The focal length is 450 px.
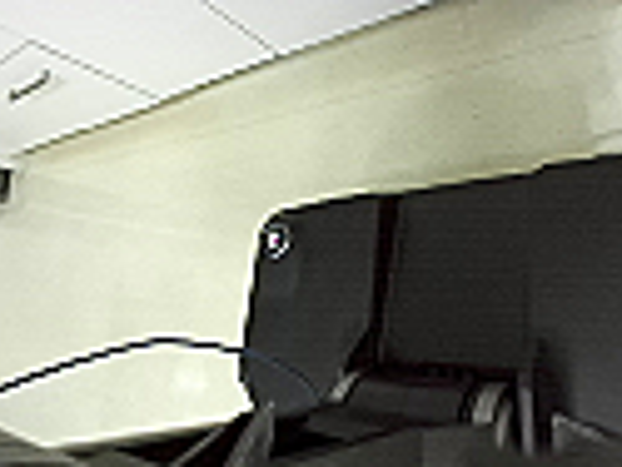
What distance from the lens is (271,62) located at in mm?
1212

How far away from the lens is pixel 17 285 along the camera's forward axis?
2023 mm

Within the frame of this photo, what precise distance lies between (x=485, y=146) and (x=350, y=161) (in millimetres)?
293

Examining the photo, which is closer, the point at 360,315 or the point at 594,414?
the point at 594,414

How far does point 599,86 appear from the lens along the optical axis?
69.5cm

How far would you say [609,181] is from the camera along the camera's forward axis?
0.421 metres

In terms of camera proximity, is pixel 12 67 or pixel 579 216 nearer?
pixel 579 216

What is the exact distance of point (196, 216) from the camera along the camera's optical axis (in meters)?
1.309

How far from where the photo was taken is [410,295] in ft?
1.871

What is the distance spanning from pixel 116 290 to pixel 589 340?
4.667ft

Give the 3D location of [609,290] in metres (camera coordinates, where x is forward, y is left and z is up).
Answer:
(0.402, -0.283, -0.054)

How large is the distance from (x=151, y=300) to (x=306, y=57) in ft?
2.721

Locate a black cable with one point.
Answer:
[97, 355]

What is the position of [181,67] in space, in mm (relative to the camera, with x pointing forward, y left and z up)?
(1156, 319, 417)

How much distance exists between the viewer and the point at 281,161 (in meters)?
1.123

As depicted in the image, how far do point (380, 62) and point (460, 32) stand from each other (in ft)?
0.591

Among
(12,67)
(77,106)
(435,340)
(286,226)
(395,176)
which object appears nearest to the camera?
(435,340)

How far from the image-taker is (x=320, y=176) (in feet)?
3.371
